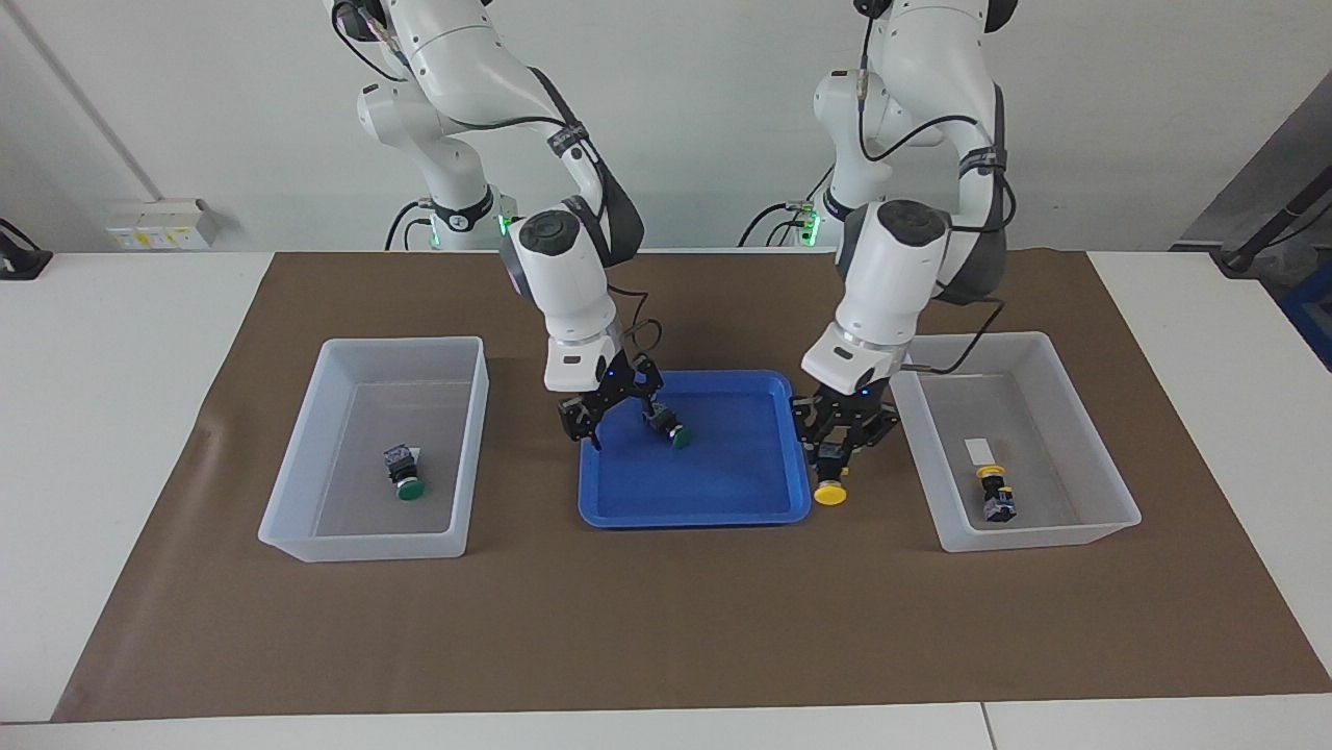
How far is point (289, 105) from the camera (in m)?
1.623
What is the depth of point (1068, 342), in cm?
113.2
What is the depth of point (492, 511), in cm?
92.3
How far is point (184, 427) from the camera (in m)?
0.993
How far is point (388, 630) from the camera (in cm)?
82.5
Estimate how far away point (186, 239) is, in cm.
186.1
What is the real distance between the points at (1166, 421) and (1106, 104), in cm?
112.7
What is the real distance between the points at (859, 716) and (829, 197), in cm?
95.7
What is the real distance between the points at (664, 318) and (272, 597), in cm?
72.0
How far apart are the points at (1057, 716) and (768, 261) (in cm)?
83.5
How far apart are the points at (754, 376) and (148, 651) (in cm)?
90.4
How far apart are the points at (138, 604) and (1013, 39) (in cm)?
204.9
